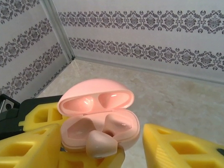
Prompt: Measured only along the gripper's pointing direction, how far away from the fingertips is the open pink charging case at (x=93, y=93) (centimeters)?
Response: Close to 1.2 cm.

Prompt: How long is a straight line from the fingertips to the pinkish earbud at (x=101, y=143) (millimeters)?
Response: 7 mm in a straight line.

